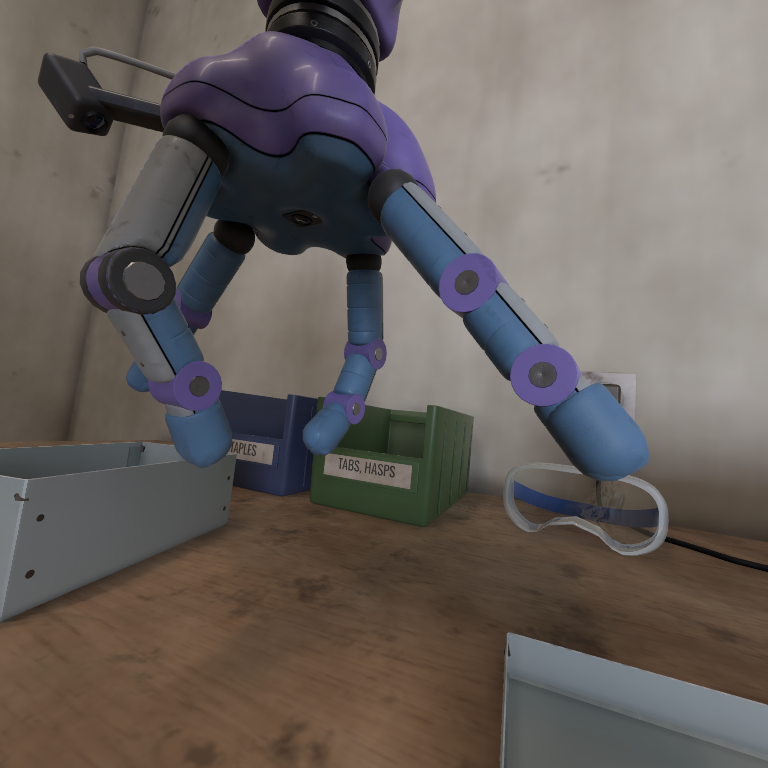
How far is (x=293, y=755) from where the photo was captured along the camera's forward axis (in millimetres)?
110

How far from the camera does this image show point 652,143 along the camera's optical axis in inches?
22.36

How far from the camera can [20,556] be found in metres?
0.163

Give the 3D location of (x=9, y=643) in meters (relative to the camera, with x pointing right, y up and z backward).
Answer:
(-0.152, -0.105, -0.146)

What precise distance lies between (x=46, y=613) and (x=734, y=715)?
0.286 metres

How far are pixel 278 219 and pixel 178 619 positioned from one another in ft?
0.678

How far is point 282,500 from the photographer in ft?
1.383

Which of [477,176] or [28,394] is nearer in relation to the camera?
[477,176]

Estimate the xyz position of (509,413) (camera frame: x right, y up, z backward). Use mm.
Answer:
(208, -49, -598)

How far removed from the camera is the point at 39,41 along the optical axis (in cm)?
96.9

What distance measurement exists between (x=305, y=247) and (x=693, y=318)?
57.3 cm

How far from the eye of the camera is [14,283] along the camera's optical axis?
0.947 meters

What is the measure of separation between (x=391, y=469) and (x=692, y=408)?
0.445 meters

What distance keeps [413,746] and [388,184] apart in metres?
0.203

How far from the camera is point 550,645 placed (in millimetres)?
151

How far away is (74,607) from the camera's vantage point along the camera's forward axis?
174mm

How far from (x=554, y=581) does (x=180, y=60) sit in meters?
1.595

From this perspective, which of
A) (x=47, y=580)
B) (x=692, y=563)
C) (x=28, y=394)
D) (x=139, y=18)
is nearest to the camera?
(x=47, y=580)

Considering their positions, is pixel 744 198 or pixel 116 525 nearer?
pixel 116 525

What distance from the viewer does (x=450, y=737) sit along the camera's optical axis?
0.401 ft

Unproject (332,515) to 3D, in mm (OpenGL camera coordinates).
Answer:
(-54, -138, -379)

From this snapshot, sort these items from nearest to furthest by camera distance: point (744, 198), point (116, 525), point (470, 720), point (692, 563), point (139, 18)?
1. point (470, 720)
2. point (116, 525)
3. point (692, 563)
4. point (744, 198)
5. point (139, 18)

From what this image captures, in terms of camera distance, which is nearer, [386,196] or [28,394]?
[386,196]
